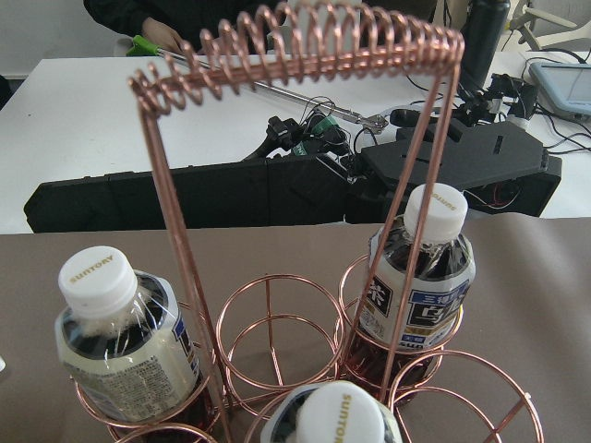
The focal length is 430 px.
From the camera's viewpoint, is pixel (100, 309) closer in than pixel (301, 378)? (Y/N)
Y.
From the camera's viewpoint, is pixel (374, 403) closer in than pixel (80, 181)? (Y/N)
Y.
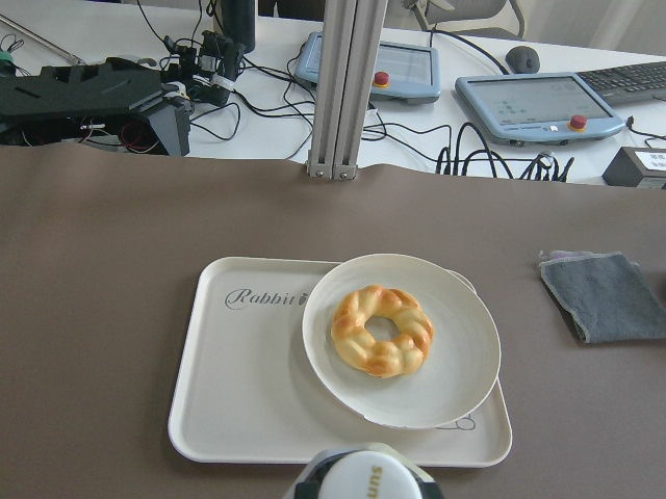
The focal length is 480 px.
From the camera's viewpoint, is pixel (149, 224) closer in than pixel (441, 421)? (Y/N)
N.
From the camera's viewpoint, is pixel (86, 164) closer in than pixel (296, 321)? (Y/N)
N.
